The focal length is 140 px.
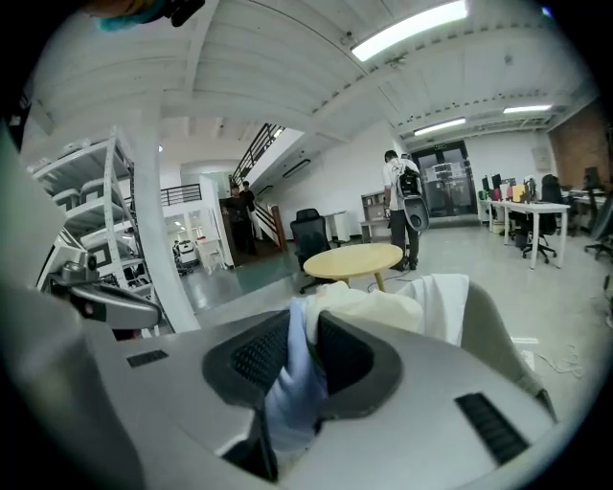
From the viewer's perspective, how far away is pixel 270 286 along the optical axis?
179.4cm

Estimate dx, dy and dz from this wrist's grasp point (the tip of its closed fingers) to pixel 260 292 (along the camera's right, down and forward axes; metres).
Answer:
(-0.592, 0.552, 1.592)

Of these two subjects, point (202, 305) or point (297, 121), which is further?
point (297, 121)

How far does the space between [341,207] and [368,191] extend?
0.821 m

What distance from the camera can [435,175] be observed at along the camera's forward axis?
345.4 centimetres

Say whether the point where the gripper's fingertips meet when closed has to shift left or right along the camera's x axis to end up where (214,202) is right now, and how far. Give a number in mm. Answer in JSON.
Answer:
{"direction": "left", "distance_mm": 2191}

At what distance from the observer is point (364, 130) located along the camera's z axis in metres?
2.664

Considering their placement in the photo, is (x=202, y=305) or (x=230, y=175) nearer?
(x=202, y=305)

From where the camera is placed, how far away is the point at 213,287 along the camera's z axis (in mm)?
2030

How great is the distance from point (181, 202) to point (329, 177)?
21.462 feet

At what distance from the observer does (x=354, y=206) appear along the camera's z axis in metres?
3.353

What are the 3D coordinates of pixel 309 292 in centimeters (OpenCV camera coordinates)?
(2.2, 67.4, 194.4)

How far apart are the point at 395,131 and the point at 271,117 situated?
2.958 meters

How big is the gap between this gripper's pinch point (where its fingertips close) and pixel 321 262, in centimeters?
75.7

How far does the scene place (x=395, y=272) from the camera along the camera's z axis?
1913 millimetres

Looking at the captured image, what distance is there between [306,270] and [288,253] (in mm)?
2768

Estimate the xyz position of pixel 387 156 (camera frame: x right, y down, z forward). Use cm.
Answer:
(113.4, -125.5, 174.0)

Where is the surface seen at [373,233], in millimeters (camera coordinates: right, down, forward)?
(1523, -254, 3229)

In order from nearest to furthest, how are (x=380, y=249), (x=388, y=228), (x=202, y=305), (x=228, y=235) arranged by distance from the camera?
(x=380, y=249) → (x=202, y=305) → (x=388, y=228) → (x=228, y=235)

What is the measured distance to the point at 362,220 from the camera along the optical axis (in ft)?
10.829

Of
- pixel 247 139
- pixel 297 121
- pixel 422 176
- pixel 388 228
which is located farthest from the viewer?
pixel 247 139

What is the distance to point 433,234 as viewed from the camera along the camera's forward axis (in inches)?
123.16

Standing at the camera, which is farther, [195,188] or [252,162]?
[195,188]

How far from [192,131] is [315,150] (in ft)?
19.485

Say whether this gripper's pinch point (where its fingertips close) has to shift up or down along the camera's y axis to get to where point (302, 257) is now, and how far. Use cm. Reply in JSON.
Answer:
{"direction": "down", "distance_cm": 12.1}

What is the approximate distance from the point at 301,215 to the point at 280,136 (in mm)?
2296

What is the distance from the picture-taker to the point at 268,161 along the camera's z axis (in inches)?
136.18
